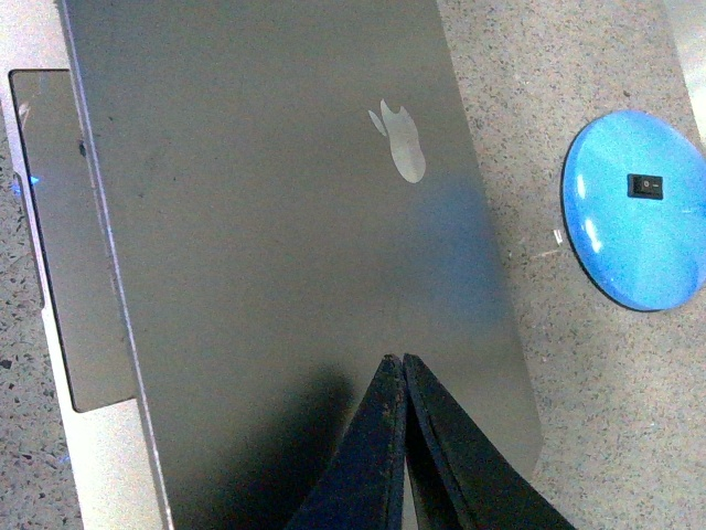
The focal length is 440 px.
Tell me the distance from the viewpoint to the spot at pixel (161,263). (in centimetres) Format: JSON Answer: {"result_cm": 7.7}
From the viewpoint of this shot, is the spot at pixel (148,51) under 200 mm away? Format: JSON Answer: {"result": true}
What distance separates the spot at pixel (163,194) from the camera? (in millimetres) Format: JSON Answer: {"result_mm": 80}
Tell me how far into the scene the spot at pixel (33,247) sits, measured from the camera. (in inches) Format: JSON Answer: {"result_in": 6.7}
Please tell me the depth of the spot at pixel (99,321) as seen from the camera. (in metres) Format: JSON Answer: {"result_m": 0.173}
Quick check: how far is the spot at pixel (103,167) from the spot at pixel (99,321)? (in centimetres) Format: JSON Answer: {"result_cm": 12.2}
